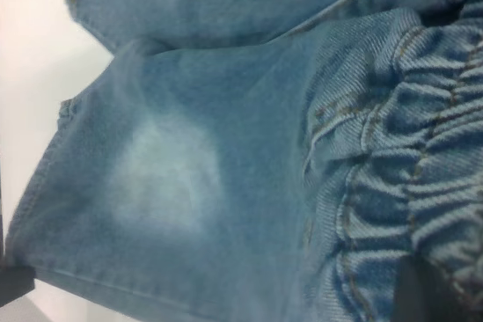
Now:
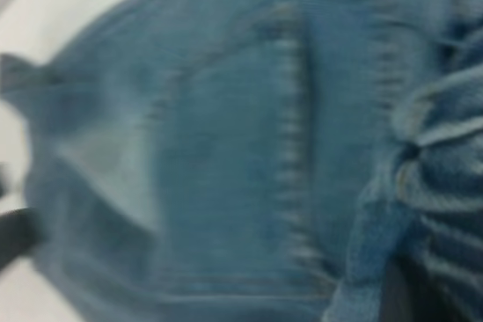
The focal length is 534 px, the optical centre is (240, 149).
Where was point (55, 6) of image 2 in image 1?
out of view
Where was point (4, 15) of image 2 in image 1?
out of view
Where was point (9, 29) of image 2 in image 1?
out of view
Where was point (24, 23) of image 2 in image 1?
out of view
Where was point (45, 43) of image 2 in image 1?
out of view
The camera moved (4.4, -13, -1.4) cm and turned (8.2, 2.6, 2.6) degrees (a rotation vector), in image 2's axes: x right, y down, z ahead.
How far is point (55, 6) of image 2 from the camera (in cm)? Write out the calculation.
Same point in image 1: out of view, so can't triangulate
Depth by eye ≈ 47.0 cm
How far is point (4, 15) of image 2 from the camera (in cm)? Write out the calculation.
Same point in image 1: out of view, so can't triangulate
Depth by eye ≈ 58.9 cm
